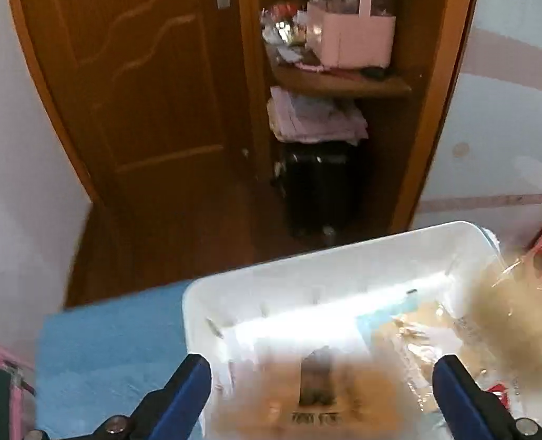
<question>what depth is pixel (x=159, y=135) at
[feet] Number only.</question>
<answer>4.2</answer>
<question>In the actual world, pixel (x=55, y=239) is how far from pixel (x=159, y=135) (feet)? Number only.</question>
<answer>2.0</answer>
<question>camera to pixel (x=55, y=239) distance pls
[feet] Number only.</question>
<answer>3.6</answer>
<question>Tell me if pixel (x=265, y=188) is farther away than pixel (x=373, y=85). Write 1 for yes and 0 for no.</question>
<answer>1</answer>
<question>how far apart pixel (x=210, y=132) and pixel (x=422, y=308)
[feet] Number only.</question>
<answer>3.9</answer>
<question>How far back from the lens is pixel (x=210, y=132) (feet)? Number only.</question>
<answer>4.3</answer>
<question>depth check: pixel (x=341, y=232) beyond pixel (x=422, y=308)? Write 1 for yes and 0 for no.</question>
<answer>1</answer>
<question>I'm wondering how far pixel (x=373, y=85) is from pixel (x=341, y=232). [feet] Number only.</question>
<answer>2.2</answer>
